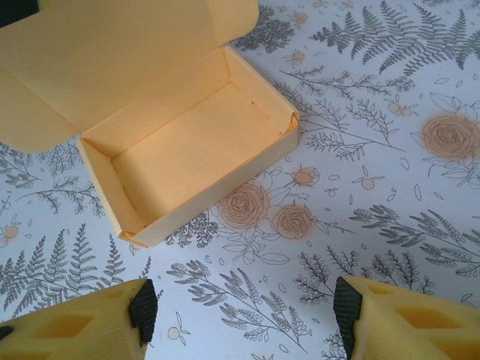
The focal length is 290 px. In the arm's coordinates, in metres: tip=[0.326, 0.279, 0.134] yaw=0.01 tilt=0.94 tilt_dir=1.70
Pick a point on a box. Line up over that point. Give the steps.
Box: at (178, 121)
Spot straight below the gripper: (275, 313)
Error right in the image ≈ -0.077 m
Error up in the image ≈ 0.168 m
Image right, in the arm's axes = (cos(yaw), sin(yaw)) = (cos(0.01), sin(0.01)) = (1.000, 0.010)
Image up, in the arm's axes = (-sin(yaw), cos(yaw)) = (-0.010, 1.000)
Move = error right × image right + error up × image up = -0.077 × (1.000, 0.010) + 0.168 × (-0.010, 1.000) = (-0.079, 0.167) m
Target = tip + move = (0.326, 0.279) + (-0.079, 0.167) = (0.247, 0.446) m
Distance to move = √((-0.079)² + 0.167²) = 0.185 m
Lined up to begin with (within 0.02 m)? 0.185 ≥ 0.02, so no
